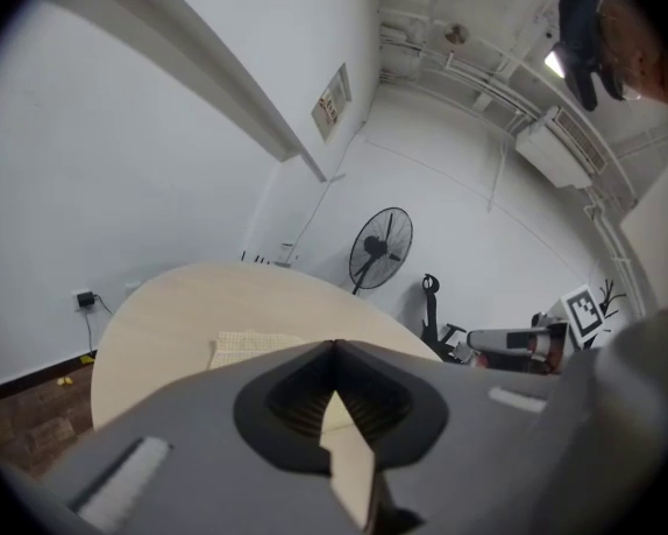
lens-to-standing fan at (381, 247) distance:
4.8 ft
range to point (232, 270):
1.8 ft
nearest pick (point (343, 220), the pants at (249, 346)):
the pants at (249, 346)
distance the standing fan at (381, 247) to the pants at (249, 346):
4.4 ft
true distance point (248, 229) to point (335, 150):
3.7 ft
